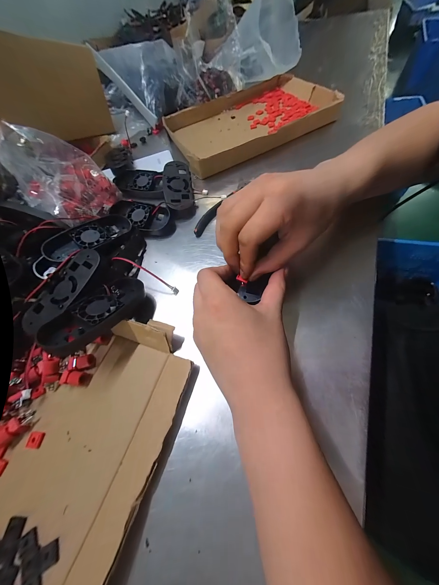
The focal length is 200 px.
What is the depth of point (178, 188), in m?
0.340
